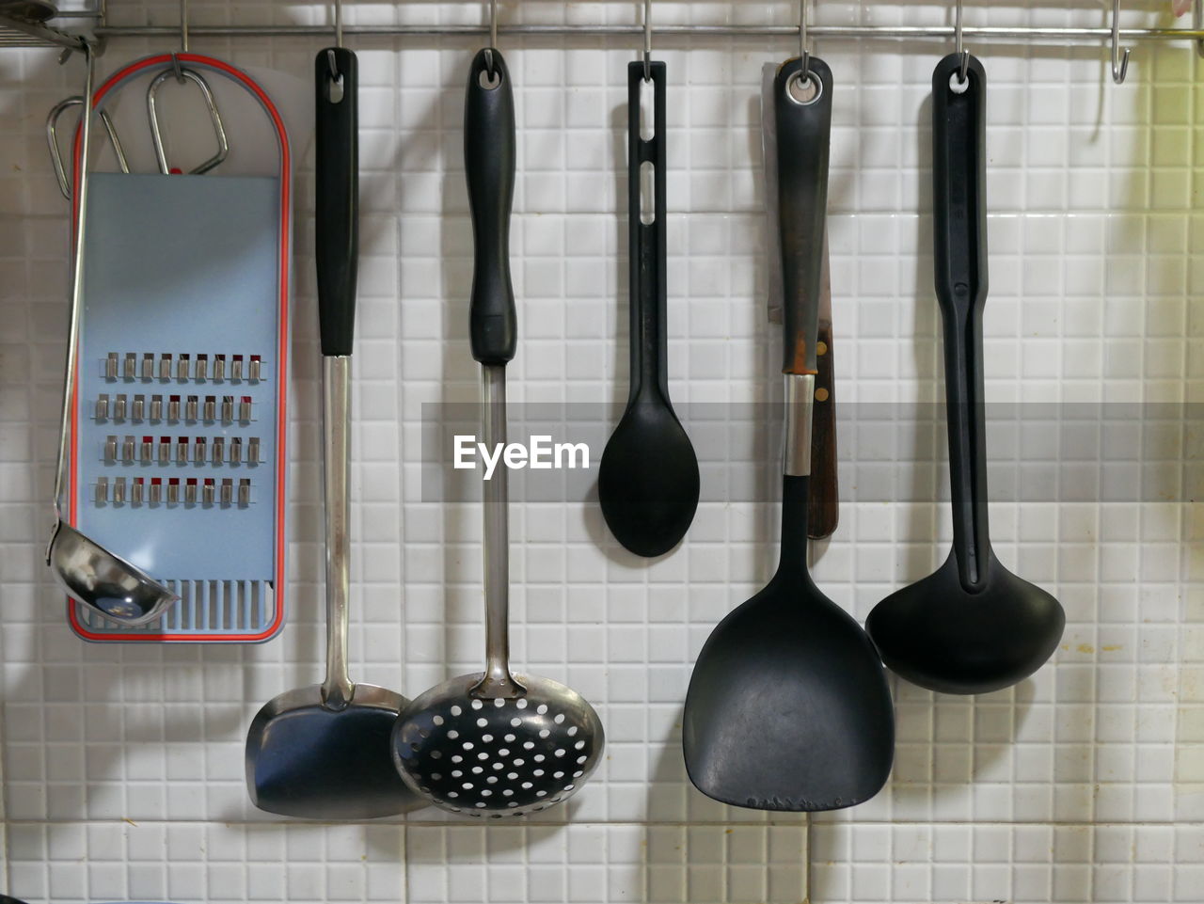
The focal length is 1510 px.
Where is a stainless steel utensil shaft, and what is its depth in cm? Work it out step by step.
Pixel: (75, 296)
Endpoints: (50, 560), (89, 47)
Size in the image = √((89 - 50)² + (560 - 47)²) = 514 px
Real size ≈ 24.3 cm
Depth = focal length × real size / size in the image = 1510 × 24.3 / 514 = 71.4 cm
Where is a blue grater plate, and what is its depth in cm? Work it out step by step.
Pixel: (179, 404)
Endpoints: (179, 177), (193, 640)
Size in the image = √((193 - 179)² + (640 - 177)²) = 463 px
Real size ≈ 22.4 cm
Depth = focal length × real size / size in the image = 1510 × 22.4 / 463 = 73.1 cm
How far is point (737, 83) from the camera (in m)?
0.747
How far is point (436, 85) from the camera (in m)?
0.747
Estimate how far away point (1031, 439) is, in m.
0.762
